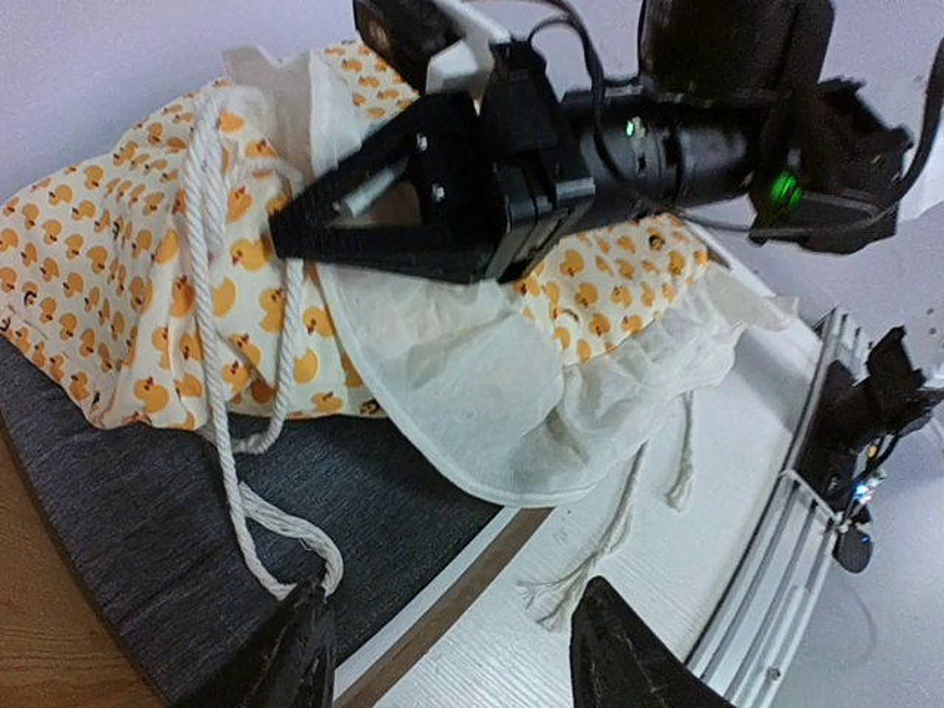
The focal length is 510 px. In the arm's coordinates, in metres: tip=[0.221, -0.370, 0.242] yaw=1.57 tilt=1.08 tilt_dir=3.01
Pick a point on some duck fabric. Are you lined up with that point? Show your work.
Duck fabric: at (152, 298)
Going straight down, the gripper lands at: (375, 636)
Offset right in the image ≈ -0.107 m
Offset up in the image ≈ 0.100 m
Image right, in the arm's axes = (cos(yaw), sin(yaw)) = (cos(1.57), sin(1.57)) = (0.001, 1.000)
Image up, in the arm's axes = (-sin(yaw), cos(yaw)) = (-1.000, 0.001)
Move = offset right × image right + offset up × image up = -0.107 × (0.001, 1.000) + 0.100 × (-1.000, 0.001) = (-0.100, -0.107) m
Target = tip + move = (0.221, -0.370) + (-0.100, -0.107) = (0.121, -0.477) m
Length of the move = √((-0.100)² + (-0.107)²) = 0.146 m
Lined up (within 0.02 m)? 0.146 ≥ 0.02, so no
